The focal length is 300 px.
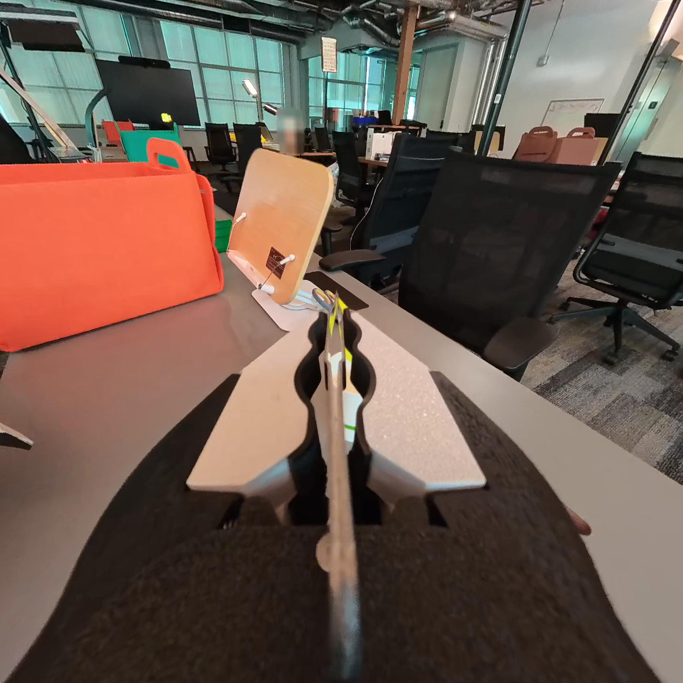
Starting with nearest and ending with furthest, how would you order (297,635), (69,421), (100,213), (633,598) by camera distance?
(297,635) → (633,598) → (69,421) → (100,213)

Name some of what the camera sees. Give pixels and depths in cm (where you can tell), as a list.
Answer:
- paper cup (350, 414)
- table (137, 375): 50.6 cm

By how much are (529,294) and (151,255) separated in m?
0.907

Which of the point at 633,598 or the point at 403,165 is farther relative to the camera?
the point at 403,165

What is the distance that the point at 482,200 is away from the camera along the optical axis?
2.818ft

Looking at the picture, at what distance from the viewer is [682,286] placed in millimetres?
1443

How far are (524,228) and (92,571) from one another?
3.173 feet

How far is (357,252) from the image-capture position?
99.0 centimetres

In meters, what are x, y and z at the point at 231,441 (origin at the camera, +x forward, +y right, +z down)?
(0.073, -0.027, 0.024)

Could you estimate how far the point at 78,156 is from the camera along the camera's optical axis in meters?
1.075

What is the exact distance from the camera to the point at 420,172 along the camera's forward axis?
1.194 m

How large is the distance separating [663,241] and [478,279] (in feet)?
4.483

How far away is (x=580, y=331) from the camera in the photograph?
196.6 centimetres

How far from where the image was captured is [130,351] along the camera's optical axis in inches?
22.05

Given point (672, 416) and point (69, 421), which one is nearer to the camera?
point (69, 421)

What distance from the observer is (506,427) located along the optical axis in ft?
1.476

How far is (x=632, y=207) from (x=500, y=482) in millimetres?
2208

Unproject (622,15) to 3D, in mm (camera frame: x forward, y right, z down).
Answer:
(4387, 4026, -4688)
